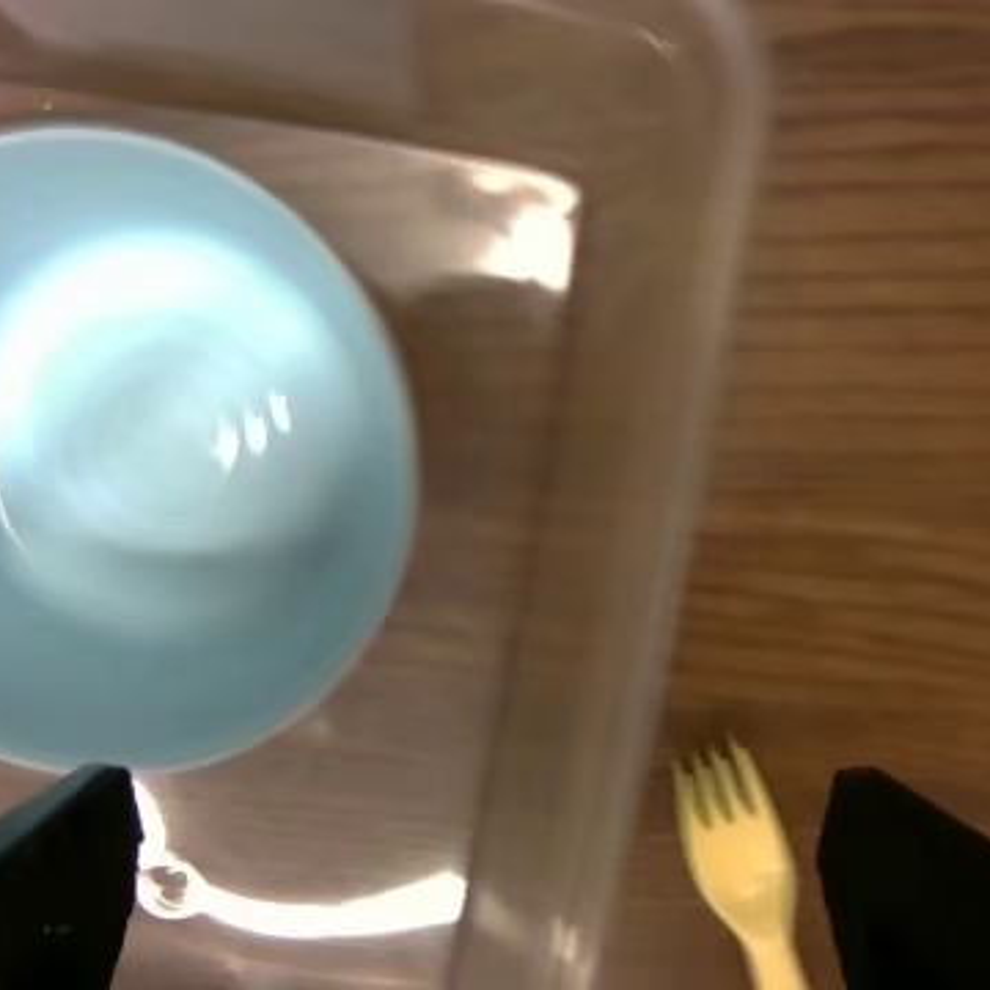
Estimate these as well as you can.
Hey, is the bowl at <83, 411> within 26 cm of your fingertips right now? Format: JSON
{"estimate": true}

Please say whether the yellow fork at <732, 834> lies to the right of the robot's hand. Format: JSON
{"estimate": true}

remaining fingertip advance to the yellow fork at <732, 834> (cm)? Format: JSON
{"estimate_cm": 10.7}

